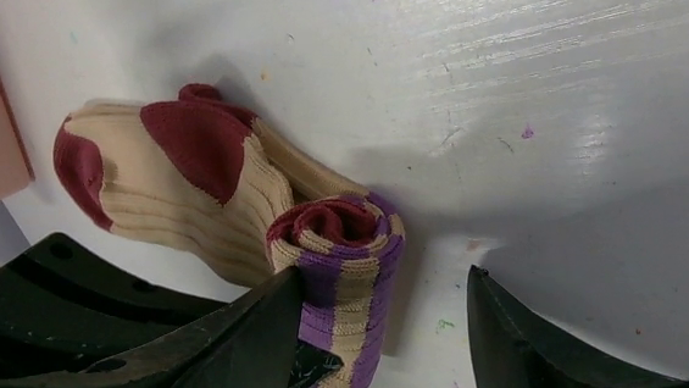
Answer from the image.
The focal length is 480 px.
Input: If the tight roll at x=348, y=286 and the short tan sock at x=160, y=206 swapped places, would the tight roll at x=348, y=286 look smaller to the camera afterward?
Output: yes
Input: In a mirror-image copy of this picture, where would the short tan sock at x=160, y=206 be relative to the tight roll at x=348, y=286: left or right?
Output: right
Input: A guess about which side of the short tan sock at x=160, y=206 the tight roll at x=348, y=286 is on turned out correct. Which side was guessed, right or left?
Output: right
Input: In 'the short tan sock at x=160, y=206 is ___ the camera than the tight roll at x=348, y=286', which phrase, farther from or closer to, would make the sentence right?
Output: farther from
